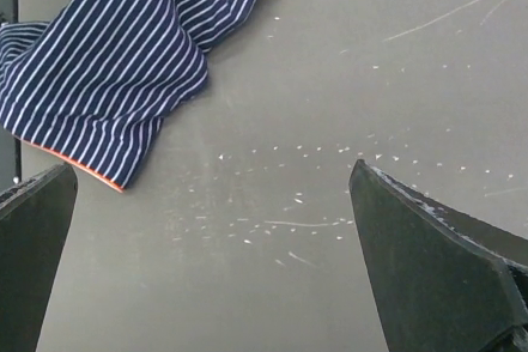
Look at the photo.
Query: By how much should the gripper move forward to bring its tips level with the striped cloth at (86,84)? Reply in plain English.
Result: In the gripper's forward direction, the gap from the tips to the striped cloth measures 121 mm.
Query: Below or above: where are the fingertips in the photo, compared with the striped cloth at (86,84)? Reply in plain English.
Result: In the photo, the fingertips are below the striped cloth at (86,84).
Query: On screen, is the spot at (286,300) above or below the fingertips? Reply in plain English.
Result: In the image, the spot at (286,300) is below the fingertips.
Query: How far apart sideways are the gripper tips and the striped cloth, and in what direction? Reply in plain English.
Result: I need to move sideways to line up with the striped cloth, and the move is 80 mm left.
